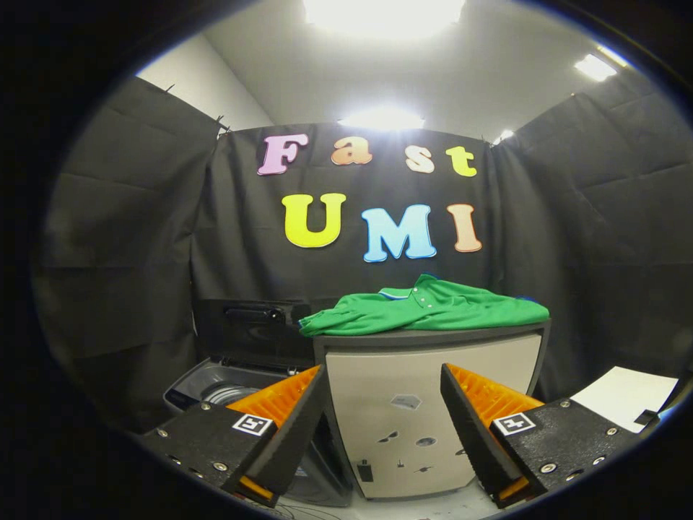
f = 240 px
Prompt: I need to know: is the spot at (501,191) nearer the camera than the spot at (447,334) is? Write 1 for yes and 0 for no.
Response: 0

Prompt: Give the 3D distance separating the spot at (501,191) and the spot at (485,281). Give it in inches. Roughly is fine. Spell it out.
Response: twenty-four inches

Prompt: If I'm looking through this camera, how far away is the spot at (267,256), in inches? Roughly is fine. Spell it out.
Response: forty-four inches

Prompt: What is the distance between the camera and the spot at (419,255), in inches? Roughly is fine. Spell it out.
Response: forty-four inches

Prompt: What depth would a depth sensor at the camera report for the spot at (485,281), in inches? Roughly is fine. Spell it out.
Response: forty-one inches

